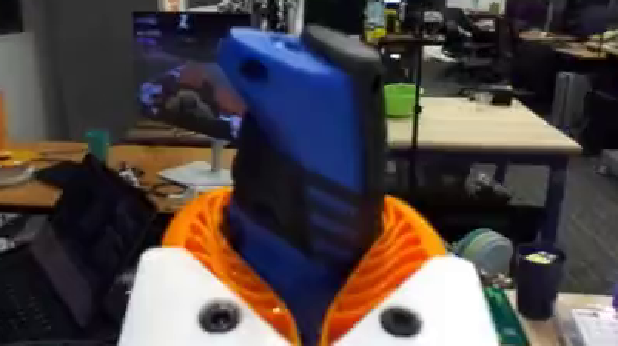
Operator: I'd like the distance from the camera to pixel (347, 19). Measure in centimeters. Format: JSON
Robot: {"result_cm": 553.3}
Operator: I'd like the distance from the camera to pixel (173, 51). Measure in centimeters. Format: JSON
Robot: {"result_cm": 177.0}
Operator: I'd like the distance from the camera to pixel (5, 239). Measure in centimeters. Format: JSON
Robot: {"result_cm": 299.1}
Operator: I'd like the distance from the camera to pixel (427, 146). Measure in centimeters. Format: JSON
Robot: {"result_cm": 229.0}
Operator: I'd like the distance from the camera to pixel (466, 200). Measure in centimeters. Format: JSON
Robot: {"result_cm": 253.4}
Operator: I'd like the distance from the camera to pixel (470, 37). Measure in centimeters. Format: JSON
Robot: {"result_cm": 669.1}
